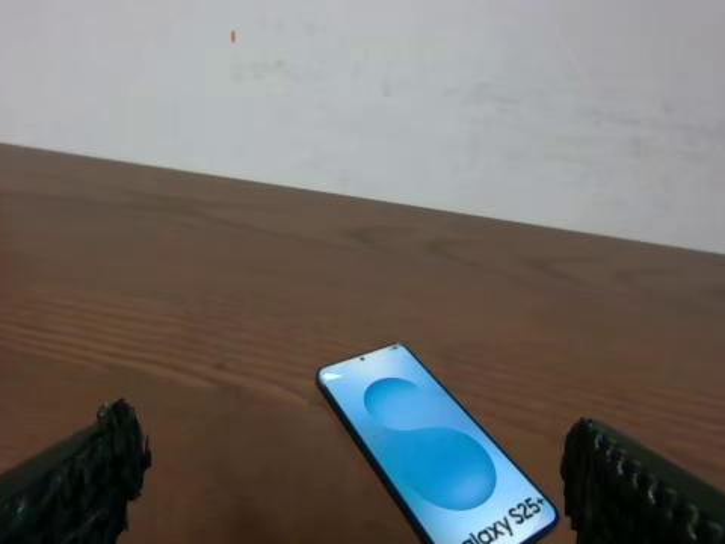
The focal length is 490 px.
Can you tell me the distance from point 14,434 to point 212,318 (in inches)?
5.76

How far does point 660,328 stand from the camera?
45.3cm

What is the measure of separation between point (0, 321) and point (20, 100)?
1.248 feet

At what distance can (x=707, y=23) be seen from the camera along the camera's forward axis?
49.7cm

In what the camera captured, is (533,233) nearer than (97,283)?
No

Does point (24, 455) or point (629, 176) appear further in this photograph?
point (629, 176)

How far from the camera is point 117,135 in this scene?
1.978ft

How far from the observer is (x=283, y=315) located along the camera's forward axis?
396 millimetres

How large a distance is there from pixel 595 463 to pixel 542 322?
1.219 ft

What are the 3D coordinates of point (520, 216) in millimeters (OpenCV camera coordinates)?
(197, -69, 616)

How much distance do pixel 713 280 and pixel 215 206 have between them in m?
0.566

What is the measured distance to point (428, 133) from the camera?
0.572 m

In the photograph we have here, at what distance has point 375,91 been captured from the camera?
553 mm

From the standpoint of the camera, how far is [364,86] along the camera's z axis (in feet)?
1.811

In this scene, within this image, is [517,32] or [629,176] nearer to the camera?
[517,32]

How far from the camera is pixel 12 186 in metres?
0.526

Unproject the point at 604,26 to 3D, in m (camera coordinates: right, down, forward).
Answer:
(0.249, -0.253, 0.504)
